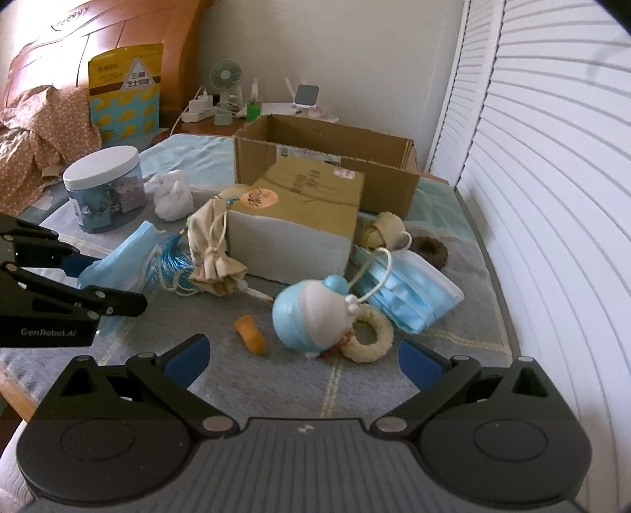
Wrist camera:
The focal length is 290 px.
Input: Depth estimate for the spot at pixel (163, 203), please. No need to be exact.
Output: 282 mm
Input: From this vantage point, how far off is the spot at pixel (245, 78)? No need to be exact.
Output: 889 mm
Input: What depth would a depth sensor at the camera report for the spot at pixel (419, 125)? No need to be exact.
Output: 870 mm
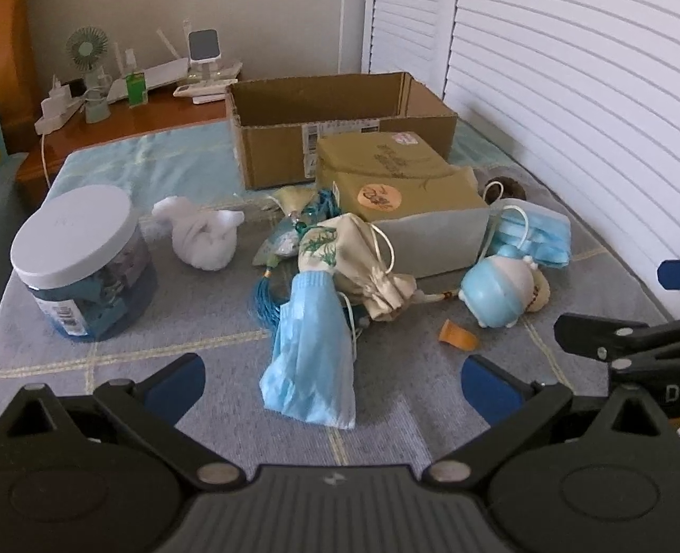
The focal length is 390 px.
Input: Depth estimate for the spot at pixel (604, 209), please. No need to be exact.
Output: 343 mm
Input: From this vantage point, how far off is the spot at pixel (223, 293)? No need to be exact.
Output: 273 mm
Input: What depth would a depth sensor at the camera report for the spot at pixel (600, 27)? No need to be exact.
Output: 271 mm
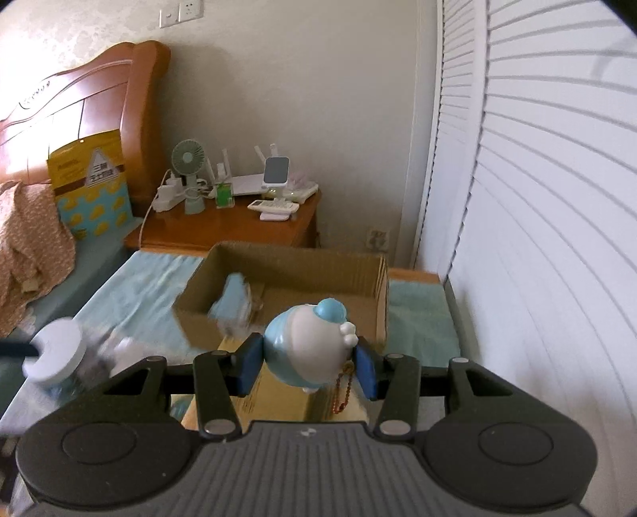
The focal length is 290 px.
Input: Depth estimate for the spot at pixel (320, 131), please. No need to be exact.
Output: 840 mm
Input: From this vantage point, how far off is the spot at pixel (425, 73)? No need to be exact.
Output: 653 mm
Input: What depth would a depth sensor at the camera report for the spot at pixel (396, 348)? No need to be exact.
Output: 324 mm
